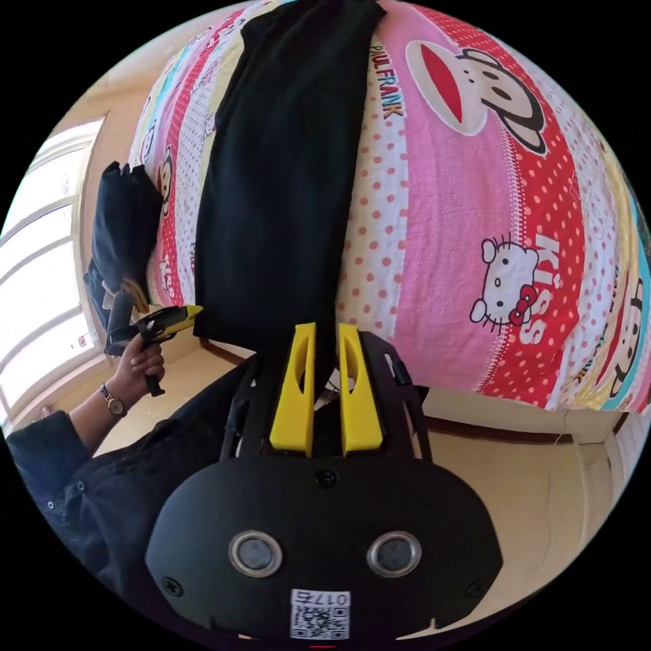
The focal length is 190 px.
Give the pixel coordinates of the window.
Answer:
(33, 272)

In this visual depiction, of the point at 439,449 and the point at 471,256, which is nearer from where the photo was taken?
the point at 471,256

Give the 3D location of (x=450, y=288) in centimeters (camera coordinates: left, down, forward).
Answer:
(-9.2, -3.2, 11.9)

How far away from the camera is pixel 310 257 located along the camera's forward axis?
0.512 ft

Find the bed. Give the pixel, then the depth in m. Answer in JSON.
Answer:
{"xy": [474, 203], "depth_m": 0.090}

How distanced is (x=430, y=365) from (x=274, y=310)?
0.525 ft

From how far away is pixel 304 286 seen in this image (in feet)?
0.555

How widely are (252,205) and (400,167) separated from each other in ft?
0.476

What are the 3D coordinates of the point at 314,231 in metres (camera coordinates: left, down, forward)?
(0.009, -0.085, 0.148)

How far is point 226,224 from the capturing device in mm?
183

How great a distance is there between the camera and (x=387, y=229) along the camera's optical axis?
128mm

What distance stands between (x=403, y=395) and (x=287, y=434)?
0.162ft

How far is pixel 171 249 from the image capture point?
268 mm

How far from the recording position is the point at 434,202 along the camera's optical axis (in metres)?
0.105

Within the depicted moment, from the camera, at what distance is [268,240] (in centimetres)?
16.8

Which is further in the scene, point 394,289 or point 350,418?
point 394,289

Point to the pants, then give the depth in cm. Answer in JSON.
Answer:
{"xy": [285, 170], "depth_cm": 13.8}

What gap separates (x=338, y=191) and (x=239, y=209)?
11.5cm

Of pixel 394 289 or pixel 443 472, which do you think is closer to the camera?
pixel 443 472

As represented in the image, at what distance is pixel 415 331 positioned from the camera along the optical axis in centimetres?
14.1
